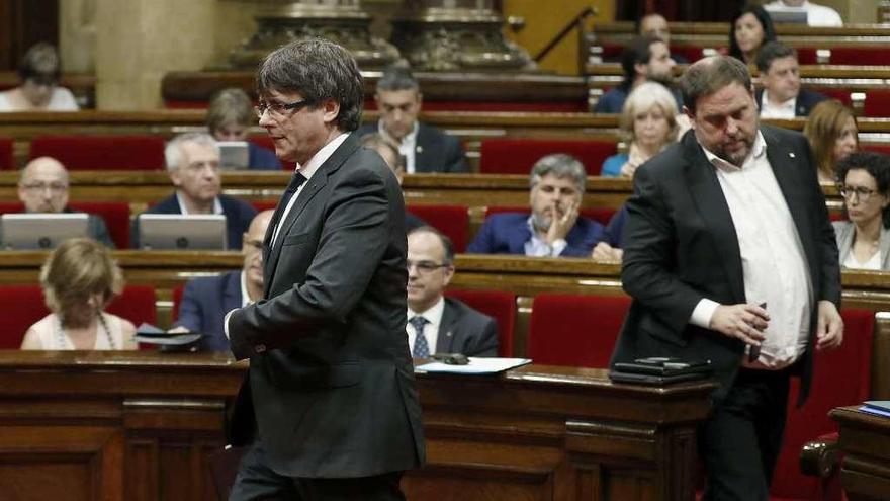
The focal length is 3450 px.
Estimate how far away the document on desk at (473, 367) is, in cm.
711.3
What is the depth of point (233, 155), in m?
14.047
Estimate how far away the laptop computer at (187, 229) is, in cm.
1099.2
